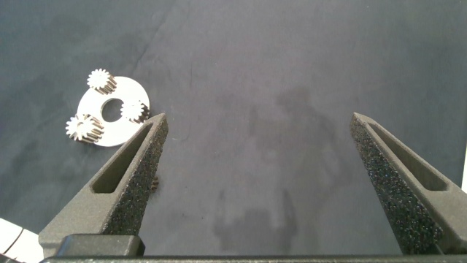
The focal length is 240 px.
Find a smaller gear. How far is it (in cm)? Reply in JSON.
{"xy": [85, 128], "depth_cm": 41.4}
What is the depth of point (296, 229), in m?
0.380
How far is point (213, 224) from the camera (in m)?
0.389
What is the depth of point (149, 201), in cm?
40.6
